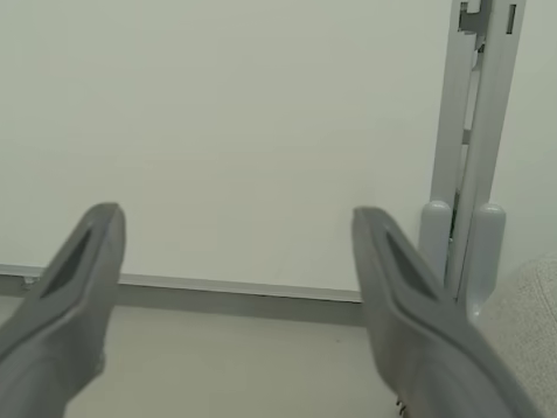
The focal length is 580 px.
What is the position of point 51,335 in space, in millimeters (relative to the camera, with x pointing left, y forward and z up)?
(33, 81, -18)

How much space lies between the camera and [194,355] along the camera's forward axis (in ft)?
2.81

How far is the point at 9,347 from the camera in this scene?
7.8 centimetres

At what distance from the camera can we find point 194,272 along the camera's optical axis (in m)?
0.90

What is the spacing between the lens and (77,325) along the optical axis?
8.5cm

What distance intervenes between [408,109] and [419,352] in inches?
27.58

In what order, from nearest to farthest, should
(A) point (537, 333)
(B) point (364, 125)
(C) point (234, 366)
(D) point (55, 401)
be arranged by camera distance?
(D) point (55, 401) → (A) point (537, 333) → (B) point (364, 125) → (C) point (234, 366)

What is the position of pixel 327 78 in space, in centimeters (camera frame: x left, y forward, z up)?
(-6.2, 74.5, 16.9)

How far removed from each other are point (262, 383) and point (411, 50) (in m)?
0.49

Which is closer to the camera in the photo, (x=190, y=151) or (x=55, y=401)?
(x=55, y=401)

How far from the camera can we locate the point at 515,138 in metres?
0.75

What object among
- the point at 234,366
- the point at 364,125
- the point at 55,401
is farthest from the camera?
the point at 234,366

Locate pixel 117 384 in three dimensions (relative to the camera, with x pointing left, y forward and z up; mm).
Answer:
(228, 800, -248)

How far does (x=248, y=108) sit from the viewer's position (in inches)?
30.35

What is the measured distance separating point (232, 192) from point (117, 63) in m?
0.24

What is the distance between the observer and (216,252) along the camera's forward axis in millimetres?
876

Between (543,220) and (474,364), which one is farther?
(543,220)

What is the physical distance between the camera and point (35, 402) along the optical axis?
7.3 cm

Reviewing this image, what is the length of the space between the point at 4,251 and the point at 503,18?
815mm

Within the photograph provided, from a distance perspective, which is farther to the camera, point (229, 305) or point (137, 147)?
point (229, 305)

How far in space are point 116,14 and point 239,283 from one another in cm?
43.8

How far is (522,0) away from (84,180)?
632 millimetres

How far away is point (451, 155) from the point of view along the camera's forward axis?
77.7 cm
